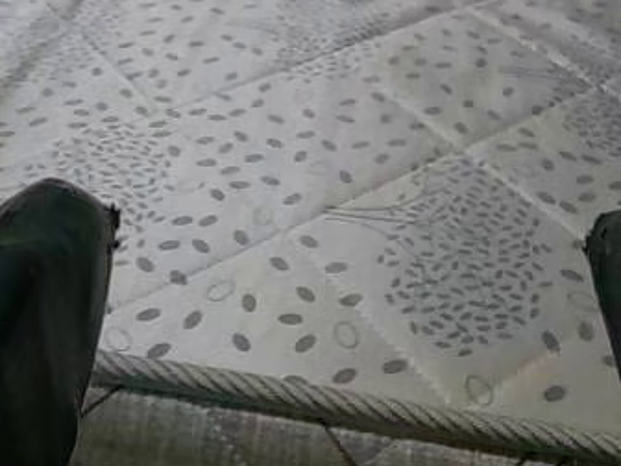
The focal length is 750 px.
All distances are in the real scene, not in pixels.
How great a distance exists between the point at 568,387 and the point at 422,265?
6.9 centimetres

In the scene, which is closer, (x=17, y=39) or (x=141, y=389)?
(x=141, y=389)

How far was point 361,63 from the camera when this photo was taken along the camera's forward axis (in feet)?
1.31

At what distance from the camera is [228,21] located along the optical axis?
1.398 ft

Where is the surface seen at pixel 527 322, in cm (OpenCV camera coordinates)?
(7.9, 3.2, 28.1)

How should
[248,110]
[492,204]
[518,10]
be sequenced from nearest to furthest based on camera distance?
[492,204] → [248,110] → [518,10]

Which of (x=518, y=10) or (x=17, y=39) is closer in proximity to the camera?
(x=17, y=39)

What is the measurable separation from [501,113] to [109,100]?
0.19 m

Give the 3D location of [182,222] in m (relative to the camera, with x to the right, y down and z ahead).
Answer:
(-0.053, -0.004, 0.308)

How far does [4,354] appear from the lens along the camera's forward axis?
0.07m

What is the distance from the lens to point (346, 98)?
0.38 meters

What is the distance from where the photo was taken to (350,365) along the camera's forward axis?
0.868 feet

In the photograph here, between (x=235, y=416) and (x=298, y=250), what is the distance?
75 millimetres

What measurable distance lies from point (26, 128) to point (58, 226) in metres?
0.29

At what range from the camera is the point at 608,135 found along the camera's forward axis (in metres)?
0.37

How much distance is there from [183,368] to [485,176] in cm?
16.2

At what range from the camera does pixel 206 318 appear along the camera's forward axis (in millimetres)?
275

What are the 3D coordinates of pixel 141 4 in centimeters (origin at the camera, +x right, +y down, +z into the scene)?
(-10.0, -13.5, 43.6)

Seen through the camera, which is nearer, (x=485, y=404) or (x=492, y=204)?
(x=485, y=404)

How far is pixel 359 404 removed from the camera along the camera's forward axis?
0.824 ft

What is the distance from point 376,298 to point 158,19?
0.23 m

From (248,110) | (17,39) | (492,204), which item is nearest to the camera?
(492,204)

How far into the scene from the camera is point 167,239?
30.1 centimetres
